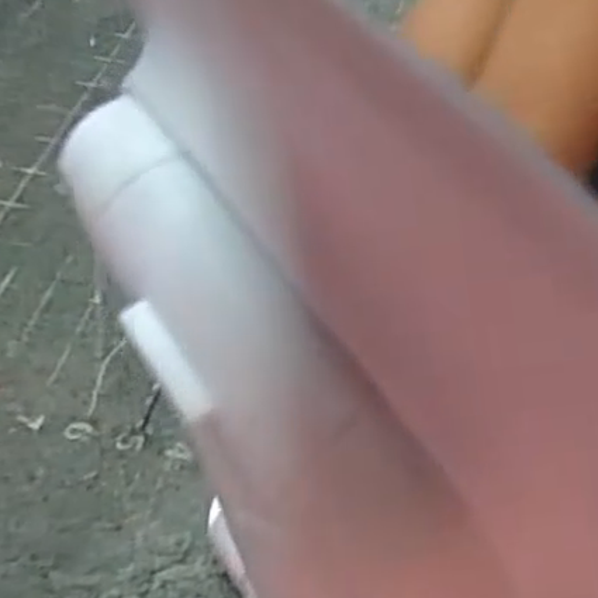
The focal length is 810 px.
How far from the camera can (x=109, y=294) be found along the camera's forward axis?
0.597 feet

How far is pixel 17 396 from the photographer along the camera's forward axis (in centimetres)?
17.2

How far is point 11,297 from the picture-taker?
185 millimetres

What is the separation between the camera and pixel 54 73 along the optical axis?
8.71 inches

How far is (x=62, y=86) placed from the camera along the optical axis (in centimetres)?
21.9

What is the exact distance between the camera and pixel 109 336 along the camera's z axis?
6.95 inches
